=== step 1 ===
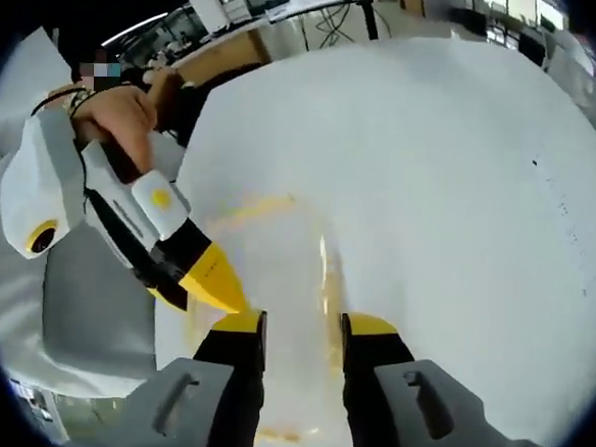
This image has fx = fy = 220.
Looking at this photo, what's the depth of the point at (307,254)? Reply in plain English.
That's 219 mm.
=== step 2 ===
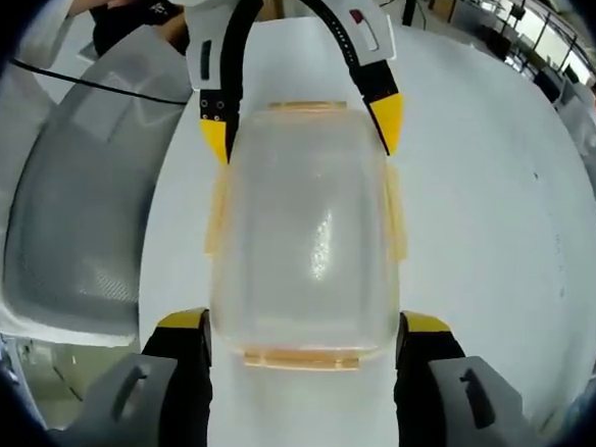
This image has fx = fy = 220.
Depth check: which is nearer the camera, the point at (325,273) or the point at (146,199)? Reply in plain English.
The point at (325,273) is nearer.
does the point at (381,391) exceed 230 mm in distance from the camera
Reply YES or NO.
NO
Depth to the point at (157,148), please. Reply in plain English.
Looks like 267 mm.
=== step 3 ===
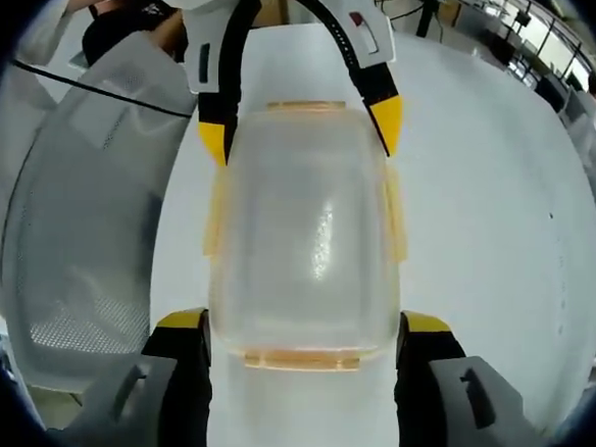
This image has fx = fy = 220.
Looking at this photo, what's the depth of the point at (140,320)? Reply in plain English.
The depth is 185 mm.
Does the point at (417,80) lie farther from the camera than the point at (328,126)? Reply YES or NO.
YES
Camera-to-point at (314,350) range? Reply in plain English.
About 125 mm.
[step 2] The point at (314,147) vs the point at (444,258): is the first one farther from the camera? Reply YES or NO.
NO
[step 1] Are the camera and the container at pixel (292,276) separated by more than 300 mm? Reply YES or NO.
NO
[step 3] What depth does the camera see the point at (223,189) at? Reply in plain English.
I'd say 156 mm.
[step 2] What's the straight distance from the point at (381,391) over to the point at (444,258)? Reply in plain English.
~144 mm
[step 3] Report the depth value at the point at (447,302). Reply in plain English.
Approximately 165 mm.
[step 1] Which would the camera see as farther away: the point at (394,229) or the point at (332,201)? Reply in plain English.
I think the point at (332,201).
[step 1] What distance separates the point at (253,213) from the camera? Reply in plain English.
The camera is 262 mm from the point at (253,213).
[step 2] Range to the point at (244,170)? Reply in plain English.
It's 152 mm away.
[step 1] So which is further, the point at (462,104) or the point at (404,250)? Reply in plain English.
I think the point at (462,104).
